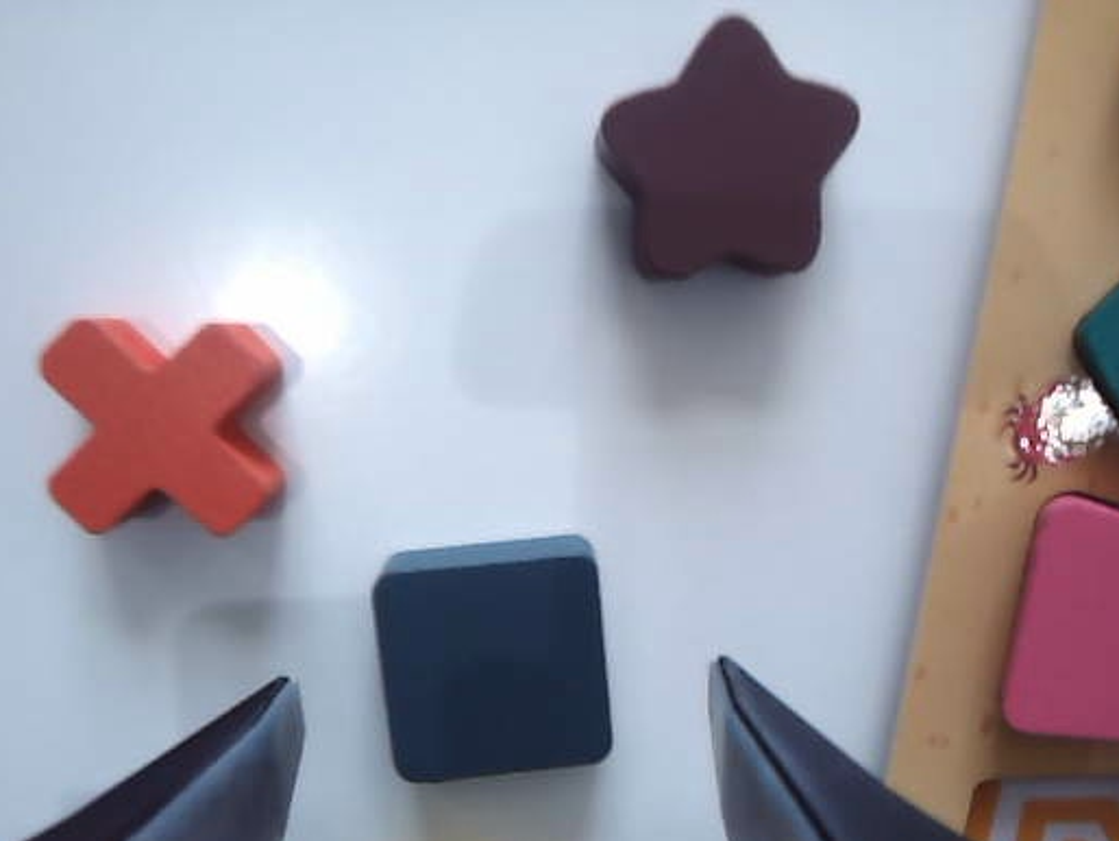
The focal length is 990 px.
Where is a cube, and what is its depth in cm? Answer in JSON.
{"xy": [493, 656], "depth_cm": 13.4}
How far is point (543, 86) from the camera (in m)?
0.13
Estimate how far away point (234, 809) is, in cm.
9.1
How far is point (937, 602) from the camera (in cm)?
14.1
